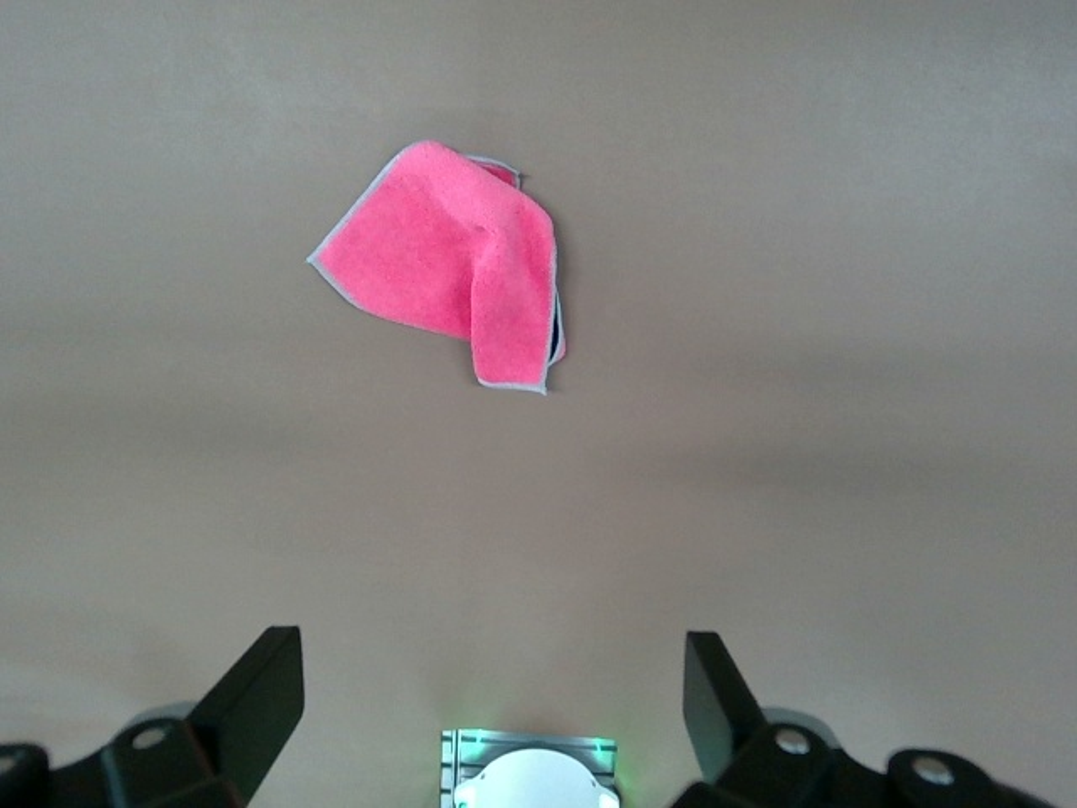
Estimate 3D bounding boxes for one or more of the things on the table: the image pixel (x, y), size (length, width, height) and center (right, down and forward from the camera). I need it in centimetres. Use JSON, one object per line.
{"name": "pink cloth", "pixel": [445, 241], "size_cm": [22.1, 16.3, 3.4], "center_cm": [-6.2, -11.7, 54.3]}

